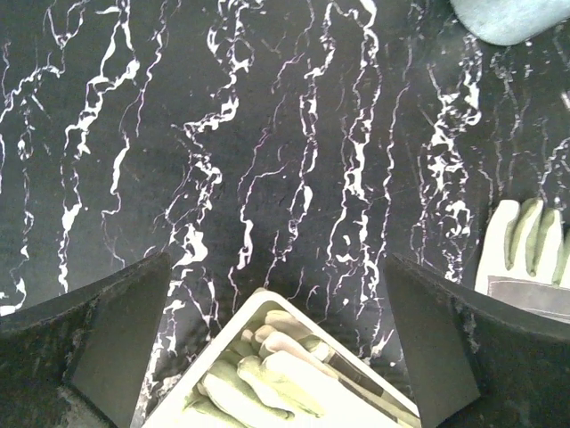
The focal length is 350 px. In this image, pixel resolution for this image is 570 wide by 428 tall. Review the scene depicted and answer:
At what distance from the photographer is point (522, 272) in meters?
0.404

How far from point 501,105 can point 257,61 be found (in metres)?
0.299

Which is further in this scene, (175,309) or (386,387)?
(175,309)

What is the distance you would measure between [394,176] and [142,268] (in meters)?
0.335

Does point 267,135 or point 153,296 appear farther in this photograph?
point 267,135

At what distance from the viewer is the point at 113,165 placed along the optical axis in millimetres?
353

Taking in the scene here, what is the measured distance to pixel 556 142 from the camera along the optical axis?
430 mm

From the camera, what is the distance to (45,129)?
34.4cm

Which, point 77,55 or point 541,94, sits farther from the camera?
point 541,94

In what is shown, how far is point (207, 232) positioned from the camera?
365 millimetres

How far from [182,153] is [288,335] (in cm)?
21.2

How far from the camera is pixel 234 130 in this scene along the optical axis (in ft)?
1.219

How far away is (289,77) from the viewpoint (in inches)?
15.04

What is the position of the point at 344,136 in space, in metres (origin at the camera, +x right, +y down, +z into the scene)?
(0.074, -0.089, 0.389)

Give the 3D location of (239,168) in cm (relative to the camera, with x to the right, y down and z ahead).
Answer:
(-4.1, -5.2, 37.1)

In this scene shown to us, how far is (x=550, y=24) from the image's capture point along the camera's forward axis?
0.387m

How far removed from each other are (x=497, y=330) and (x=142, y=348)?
0.106m

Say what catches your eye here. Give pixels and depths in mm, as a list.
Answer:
- loose glove (525, 259): 406 mm
